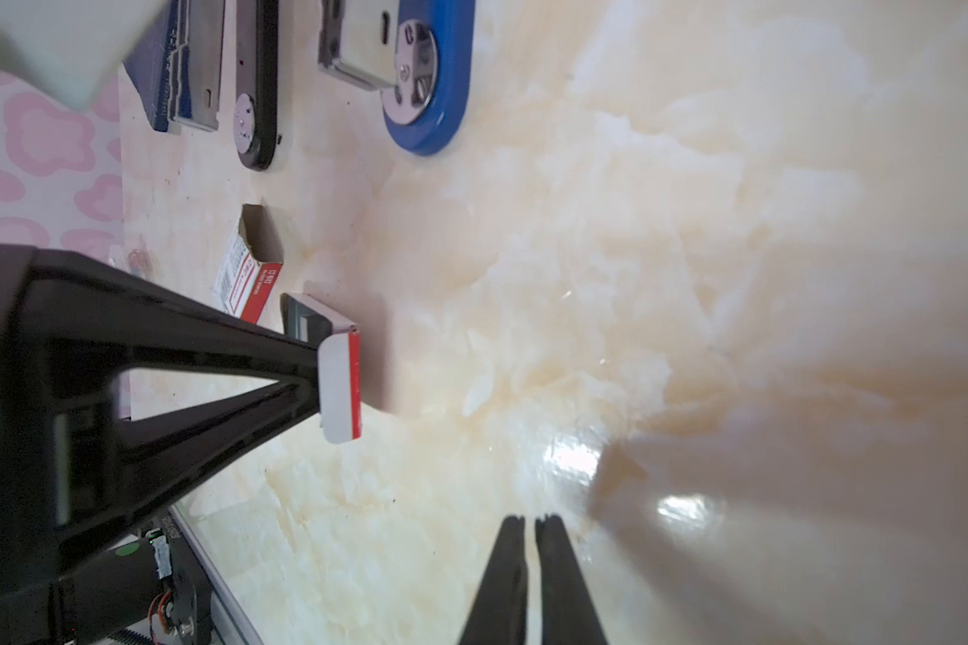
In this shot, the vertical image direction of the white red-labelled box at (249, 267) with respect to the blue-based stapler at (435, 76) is down.
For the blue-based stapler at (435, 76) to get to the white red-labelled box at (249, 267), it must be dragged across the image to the left.
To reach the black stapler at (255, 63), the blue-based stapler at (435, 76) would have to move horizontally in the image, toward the left.
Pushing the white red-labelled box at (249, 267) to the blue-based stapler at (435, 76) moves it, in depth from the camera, closer
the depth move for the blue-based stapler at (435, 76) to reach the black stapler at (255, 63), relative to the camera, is farther
